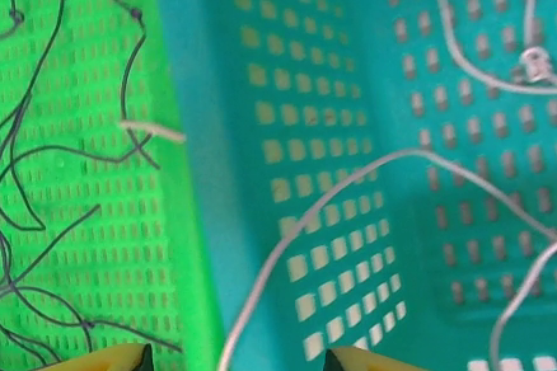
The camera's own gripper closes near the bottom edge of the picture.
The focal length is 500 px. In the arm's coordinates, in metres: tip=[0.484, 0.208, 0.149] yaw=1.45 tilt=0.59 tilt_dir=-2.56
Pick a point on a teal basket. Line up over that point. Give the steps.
Teal basket: at (314, 69)
Where the gripper would land: (284, 328)
Gap right in the image ≈ -0.006 m (measured parallel to the ground, though from here the point appears right of the landing spot)
Gap up in the image ≈ 0.072 m
Image right, in the arm's axes = (cos(yaw), sin(yaw)) = (cos(1.45), sin(1.45)) = (0.121, 0.993)
Image up, in the arm's axes = (-sin(yaw), cos(yaw)) = (-0.993, 0.121)
Move = gap right × image right + gap up × image up = -0.006 × (0.121, 0.993) + 0.072 × (-0.993, 0.121) = (-0.072, 0.003) m
Goal = tip + move = (0.484, 0.208) + (-0.072, 0.003) = (0.412, 0.211) m
Distance to move = √((-0.072)² + 0.003²) = 0.072 m
Lined up to begin with (within 0.02 m)? 0.072 ≥ 0.02, so no
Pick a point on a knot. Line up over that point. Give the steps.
Knot: at (534, 57)
Where the gripper would land: (284, 328)
Gap right in the image ≈ 0.064 m
Gap up in the image ≈ 0.079 m
Image right, in the arm's axes = (cos(yaw), sin(yaw)) = (cos(1.45), sin(1.45)) = (0.121, 0.993)
Image up, in the arm's axes = (-sin(yaw), cos(yaw)) = (-0.993, 0.121)
Move = gap right × image right + gap up × image up = 0.064 × (0.121, 0.993) + 0.079 × (-0.993, 0.121) = (-0.071, 0.073) m
Goal = tip + move = (0.484, 0.208) + (-0.071, 0.073) = (0.413, 0.281) m
Distance to move = √((-0.071)² + 0.073²) = 0.102 m
Lined up to begin with (within 0.02 m)? 0.102 ≥ 0.02, so no
